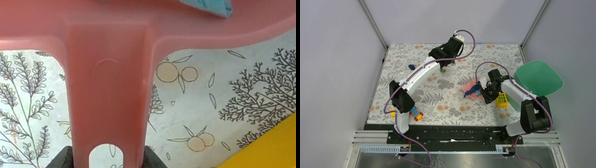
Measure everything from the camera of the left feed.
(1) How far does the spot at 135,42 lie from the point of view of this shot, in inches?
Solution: 4.2
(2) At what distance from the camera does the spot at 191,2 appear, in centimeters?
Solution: 10.5
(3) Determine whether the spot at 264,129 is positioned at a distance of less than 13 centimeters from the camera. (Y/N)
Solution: N
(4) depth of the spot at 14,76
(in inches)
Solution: 7.0
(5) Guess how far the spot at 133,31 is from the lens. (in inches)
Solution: 4.1
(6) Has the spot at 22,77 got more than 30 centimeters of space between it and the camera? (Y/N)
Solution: N
